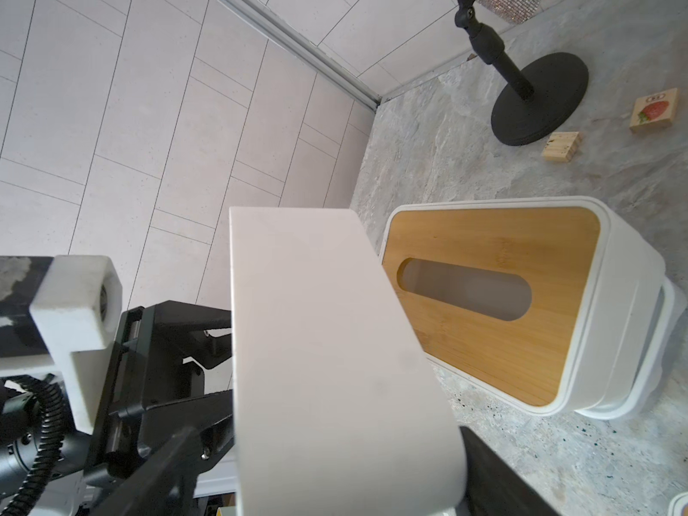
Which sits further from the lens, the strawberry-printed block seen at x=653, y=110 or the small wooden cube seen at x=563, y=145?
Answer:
small wooden cube
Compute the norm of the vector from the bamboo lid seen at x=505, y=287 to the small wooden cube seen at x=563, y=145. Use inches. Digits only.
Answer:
11.3
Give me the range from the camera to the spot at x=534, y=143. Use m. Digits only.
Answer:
0.437
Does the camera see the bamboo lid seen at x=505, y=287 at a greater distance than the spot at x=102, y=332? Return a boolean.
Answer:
true
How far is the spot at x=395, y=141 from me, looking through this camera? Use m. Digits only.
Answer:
0.698
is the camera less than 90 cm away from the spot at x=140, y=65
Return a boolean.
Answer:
true
